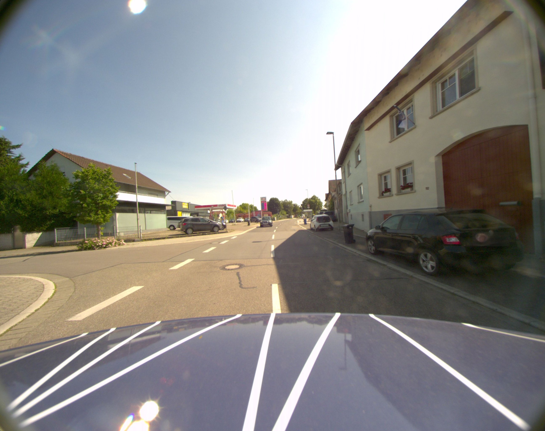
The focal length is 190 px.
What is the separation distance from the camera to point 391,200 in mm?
10051

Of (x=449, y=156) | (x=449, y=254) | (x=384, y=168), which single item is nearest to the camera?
(x=449, y=254)

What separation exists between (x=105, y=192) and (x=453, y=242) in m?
18.1

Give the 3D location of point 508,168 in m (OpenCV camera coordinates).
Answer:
(6.75, -1.41, 5.50)

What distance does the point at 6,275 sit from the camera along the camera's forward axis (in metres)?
6.99

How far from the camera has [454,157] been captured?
6961mm

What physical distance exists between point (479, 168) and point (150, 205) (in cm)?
2835

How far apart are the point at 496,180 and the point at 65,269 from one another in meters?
15.1

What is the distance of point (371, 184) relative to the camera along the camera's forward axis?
11.8 m

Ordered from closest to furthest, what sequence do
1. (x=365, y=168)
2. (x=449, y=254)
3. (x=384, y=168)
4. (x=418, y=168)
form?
(x=449, y=254) → (x=418, y=168) → (x=384, y=168) → (x=365, y=168)

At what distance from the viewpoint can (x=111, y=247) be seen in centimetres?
1330

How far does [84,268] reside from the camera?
7364 mm

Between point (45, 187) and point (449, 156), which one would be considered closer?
point (449, 156)

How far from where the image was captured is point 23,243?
16.4m

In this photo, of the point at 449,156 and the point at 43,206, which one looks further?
the point at 43,206

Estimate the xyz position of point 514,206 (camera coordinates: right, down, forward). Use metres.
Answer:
(6.83, -0.30, 5.43)

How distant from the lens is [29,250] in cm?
1559

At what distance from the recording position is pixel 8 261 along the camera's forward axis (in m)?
10.1

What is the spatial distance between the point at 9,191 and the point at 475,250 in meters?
29.0

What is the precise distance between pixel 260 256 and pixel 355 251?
4169 millimetres

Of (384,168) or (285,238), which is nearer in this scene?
(384,168)

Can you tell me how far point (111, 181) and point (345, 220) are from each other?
928 inches

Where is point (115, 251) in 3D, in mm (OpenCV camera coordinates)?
(-10000, 2137, 12119)
